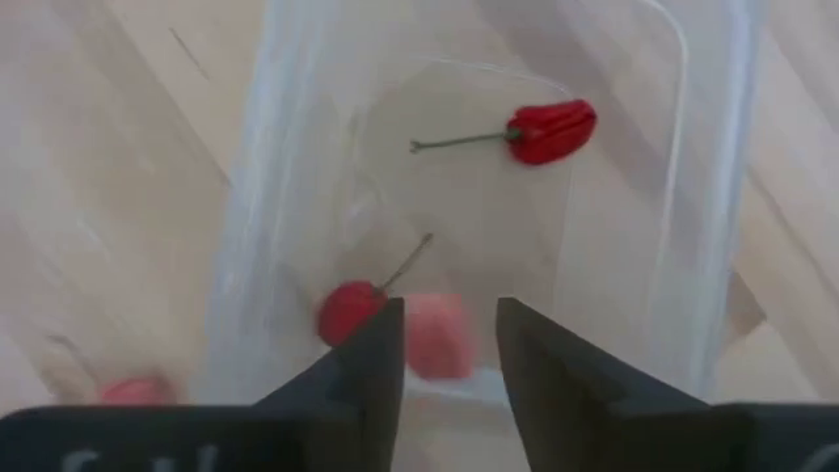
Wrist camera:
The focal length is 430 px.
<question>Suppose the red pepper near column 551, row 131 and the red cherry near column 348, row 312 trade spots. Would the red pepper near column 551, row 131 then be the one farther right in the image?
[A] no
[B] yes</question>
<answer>A</answer>
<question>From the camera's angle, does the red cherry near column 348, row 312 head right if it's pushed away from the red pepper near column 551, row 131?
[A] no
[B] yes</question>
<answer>A</answer>
